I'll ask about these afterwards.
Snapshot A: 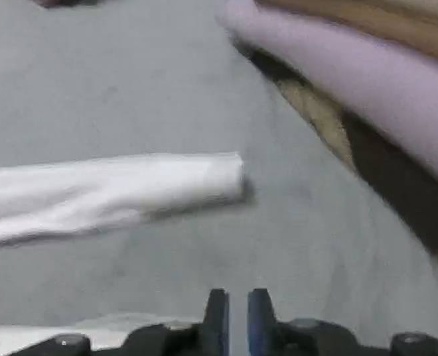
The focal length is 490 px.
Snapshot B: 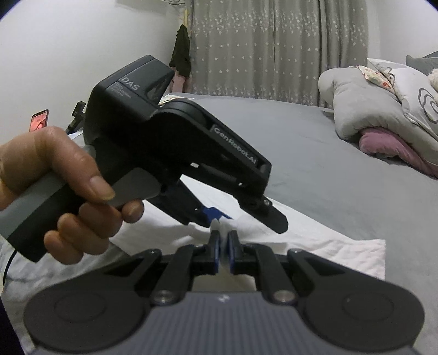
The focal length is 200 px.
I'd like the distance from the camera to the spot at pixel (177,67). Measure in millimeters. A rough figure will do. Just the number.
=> 2232
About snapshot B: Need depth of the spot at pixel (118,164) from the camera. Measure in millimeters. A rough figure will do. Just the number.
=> 136
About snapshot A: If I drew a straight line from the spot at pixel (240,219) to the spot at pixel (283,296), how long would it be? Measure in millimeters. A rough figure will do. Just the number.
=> 58
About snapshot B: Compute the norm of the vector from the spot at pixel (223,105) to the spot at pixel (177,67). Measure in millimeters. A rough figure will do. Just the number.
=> 1663
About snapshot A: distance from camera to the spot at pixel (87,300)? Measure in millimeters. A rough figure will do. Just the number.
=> 244
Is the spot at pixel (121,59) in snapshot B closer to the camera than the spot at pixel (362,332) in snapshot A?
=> No.
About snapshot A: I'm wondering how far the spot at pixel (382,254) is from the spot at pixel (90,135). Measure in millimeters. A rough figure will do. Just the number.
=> 220
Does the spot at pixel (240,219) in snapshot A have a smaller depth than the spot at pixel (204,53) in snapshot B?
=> Yes.
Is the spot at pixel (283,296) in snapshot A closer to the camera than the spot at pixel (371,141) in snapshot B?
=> Yes.
